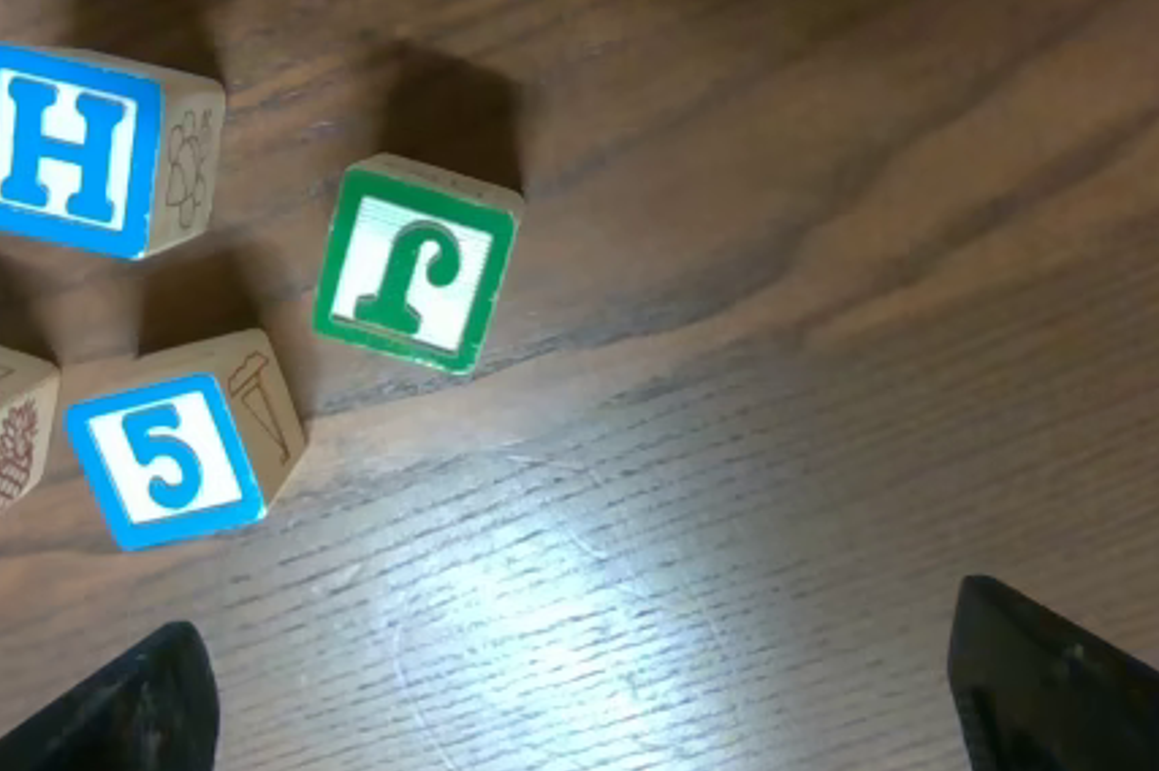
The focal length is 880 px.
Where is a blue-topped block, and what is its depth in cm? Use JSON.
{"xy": [101, 126], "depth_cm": 14.2}
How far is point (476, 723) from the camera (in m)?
0.21
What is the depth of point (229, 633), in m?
0.20
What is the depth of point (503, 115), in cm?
17.2
